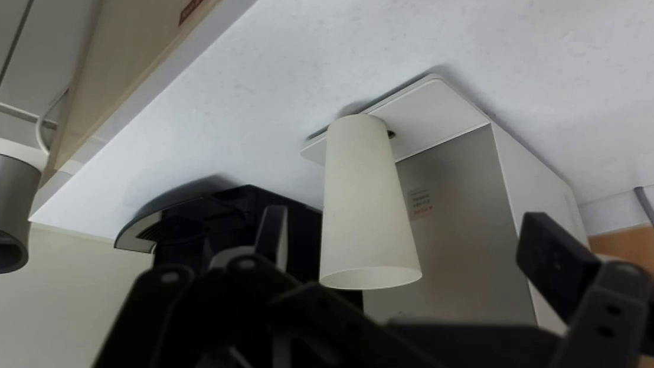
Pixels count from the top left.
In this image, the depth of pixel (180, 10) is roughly 49.2 centimeters.
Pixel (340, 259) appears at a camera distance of 34.7 centimeters.
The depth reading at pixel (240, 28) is 34.2 centimeters.
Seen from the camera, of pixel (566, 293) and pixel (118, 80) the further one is pixel (118, 80).
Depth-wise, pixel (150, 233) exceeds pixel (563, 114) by 18.4 centimeters.
